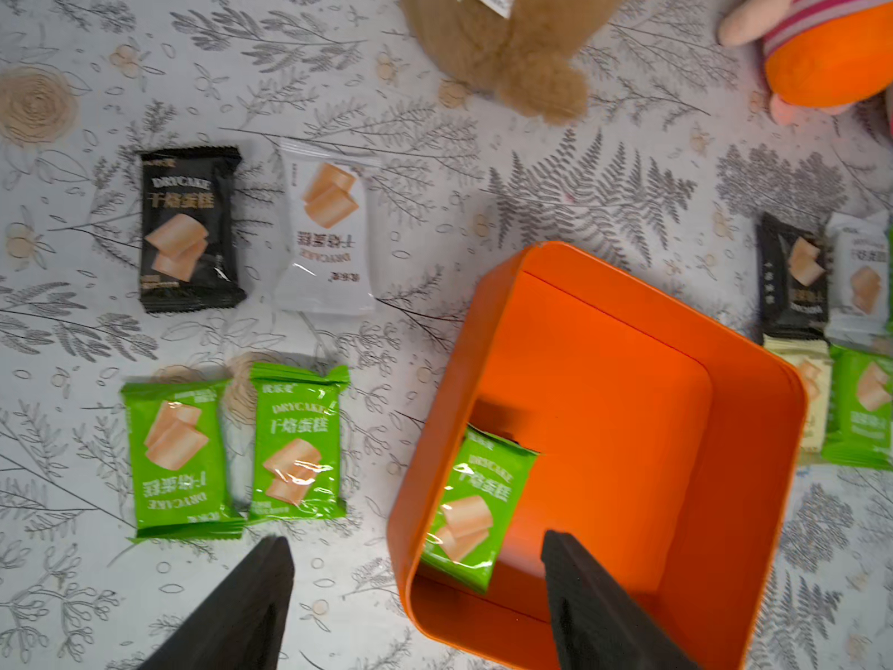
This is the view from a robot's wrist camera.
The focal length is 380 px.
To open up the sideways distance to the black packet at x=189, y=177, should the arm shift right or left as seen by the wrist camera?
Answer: right
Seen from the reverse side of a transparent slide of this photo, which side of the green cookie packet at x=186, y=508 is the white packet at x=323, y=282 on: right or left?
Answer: left
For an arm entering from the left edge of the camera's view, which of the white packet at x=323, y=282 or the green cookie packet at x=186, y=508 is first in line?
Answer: the green cookie packet
